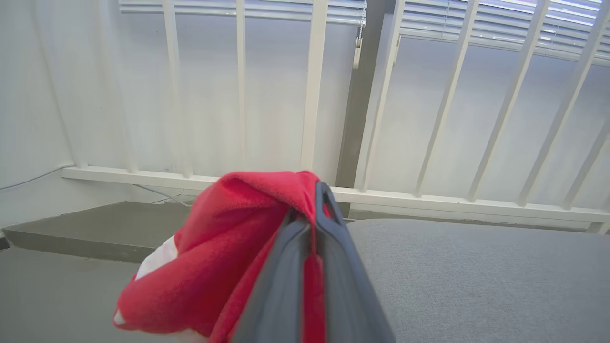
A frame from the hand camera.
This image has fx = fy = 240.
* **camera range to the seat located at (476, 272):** 34.7 centimeters
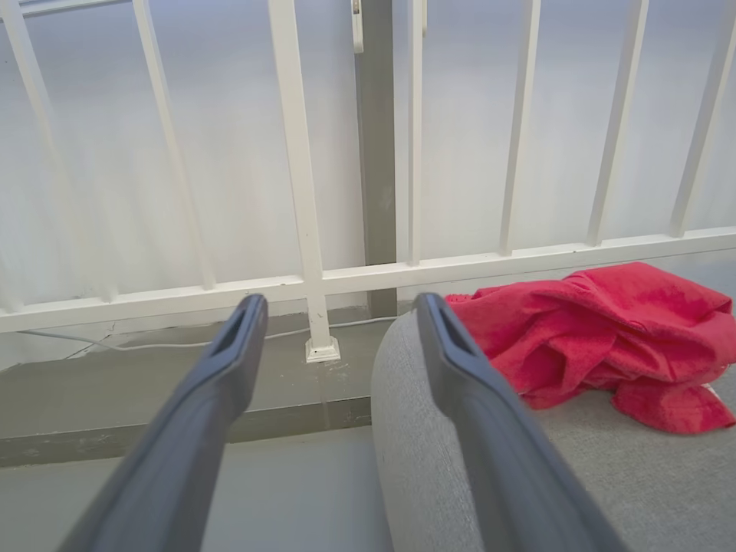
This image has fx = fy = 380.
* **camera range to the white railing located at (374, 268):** 75.3 centimeters
